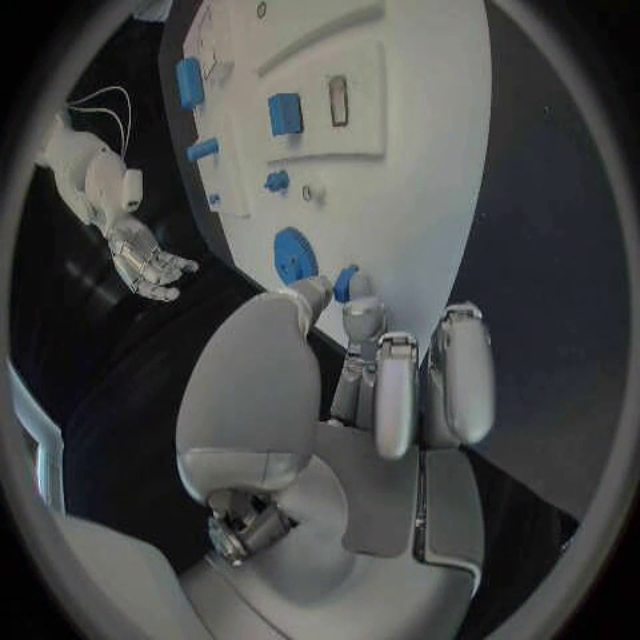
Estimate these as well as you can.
please estimate depth for the disc near (x=294, y=255)
A: 146.5 cm
B: 71.5 cm
C: 17.0 cm
D: 34.9 cm
C
Give me the range from the camera to the surface at (x=446, y=243).
A: 9.0 cm
B: 4.4 cm
A
Farther one, the surface at (x=479, y=263) or the surface at (x=203, y=168)?
A: the surface at (x=479, y=263)
B: the surface at (x=203, y=168)
B
